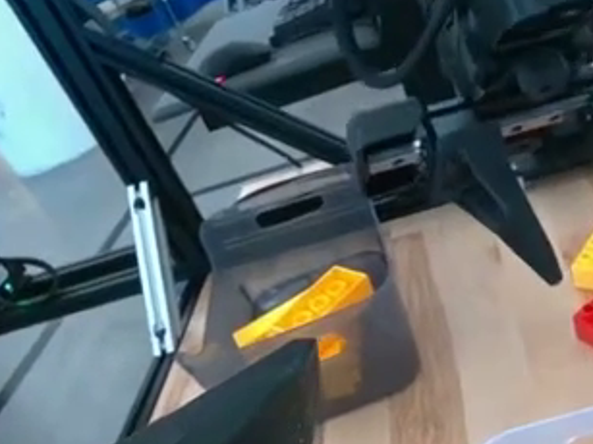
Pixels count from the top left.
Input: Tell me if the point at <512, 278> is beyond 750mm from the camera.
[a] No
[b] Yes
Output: a
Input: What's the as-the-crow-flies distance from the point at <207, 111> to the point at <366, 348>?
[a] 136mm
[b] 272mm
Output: b
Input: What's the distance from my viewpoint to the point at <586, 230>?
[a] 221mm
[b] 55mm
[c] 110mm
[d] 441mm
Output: d
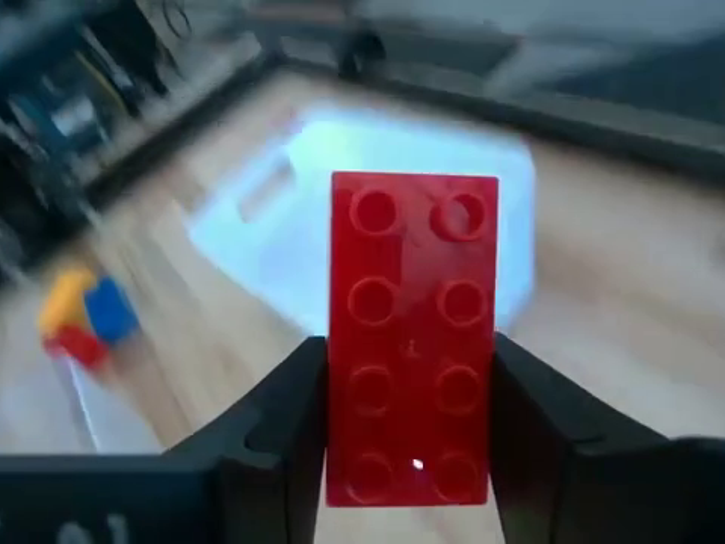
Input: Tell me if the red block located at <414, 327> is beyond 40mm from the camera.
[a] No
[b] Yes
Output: b
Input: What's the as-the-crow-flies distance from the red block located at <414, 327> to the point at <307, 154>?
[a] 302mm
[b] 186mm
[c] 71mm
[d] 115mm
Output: a
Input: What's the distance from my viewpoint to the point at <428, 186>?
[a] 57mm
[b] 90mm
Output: b
